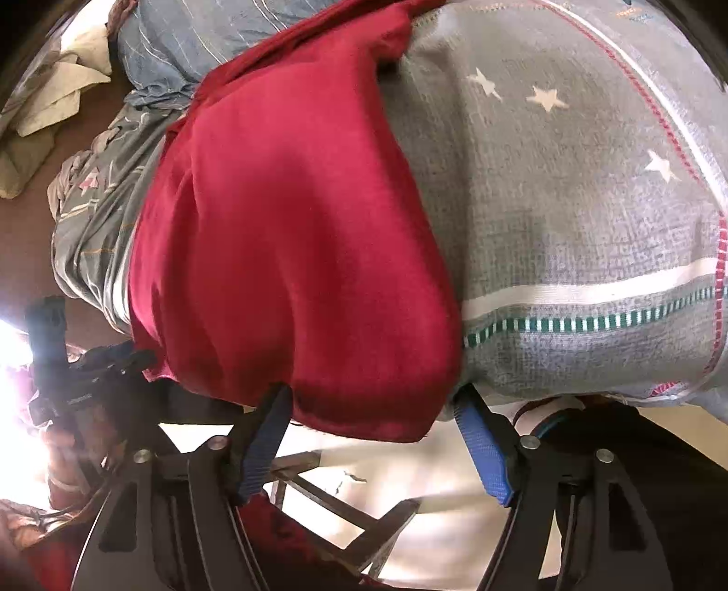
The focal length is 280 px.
Compare the grey bed cover at [572, 217] with the red garment at [291, 253]: which one is closer to the camera?
The grey bed cover
nearer the camera? the surface at [226, 210] or the surface at [344, 71]
The surface at [344, 71]
Depth of the surface at [221, 349] from the viewer?
14.5 centimeters
the camera and the surface at [309, 408] more than 23 centimeters apart? (yes/no)
No
Where along the depth axis is the surface at [380, 232], counting from the camera?
9.2 centimeters
How far does the surface at [563, 360] lie from the point of view of this shot?
7.4 centimeters
Is distance camera to the surface at [379, 173] smaller than 3.6 centimeters? (yes/no)
No
